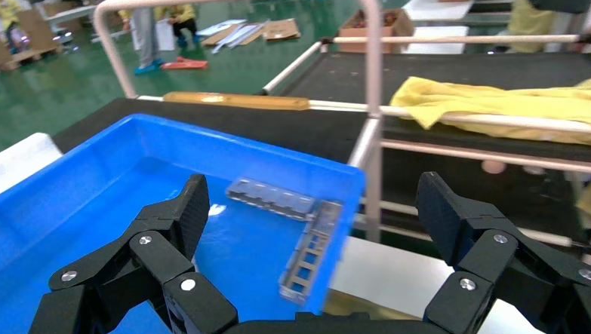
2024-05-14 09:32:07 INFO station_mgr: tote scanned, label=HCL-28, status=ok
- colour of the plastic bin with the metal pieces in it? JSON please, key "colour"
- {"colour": "blue"}
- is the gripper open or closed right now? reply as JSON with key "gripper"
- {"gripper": "open"}
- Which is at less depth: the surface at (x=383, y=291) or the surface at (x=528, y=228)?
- The surface at (x=383, y=291).
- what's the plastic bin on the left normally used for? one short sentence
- It's normally used for holding and carrying parts or other items.
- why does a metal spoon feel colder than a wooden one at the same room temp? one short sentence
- Metal conducts heat away from your hand faster than wood does.
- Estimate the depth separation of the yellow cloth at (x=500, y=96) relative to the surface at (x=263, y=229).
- ~0.54 m.
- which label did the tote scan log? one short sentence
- The tote scan logged label HCL-28.
